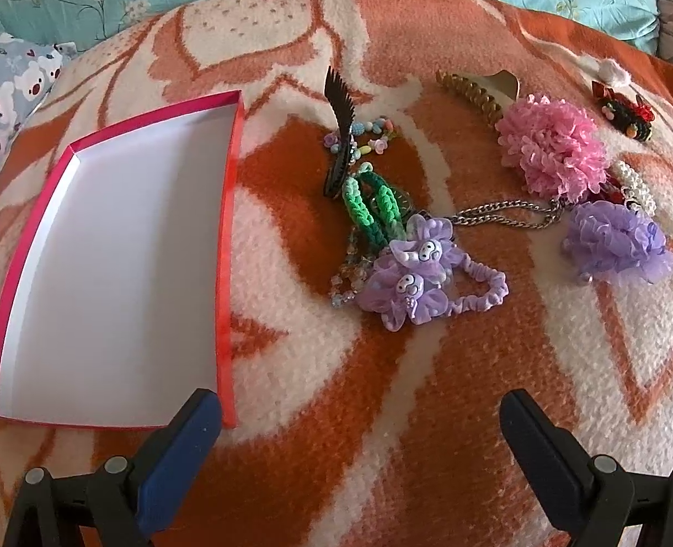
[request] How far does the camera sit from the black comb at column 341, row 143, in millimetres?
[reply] 268 mm
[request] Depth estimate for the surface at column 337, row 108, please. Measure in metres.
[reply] 0.27 m
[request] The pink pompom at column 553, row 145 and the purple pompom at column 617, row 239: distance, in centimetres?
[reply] 10 cm
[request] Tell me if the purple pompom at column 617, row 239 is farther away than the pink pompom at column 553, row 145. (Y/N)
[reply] N
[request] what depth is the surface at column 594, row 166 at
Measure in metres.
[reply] 0.20 m
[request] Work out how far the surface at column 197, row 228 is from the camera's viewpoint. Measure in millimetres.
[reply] 229 mm
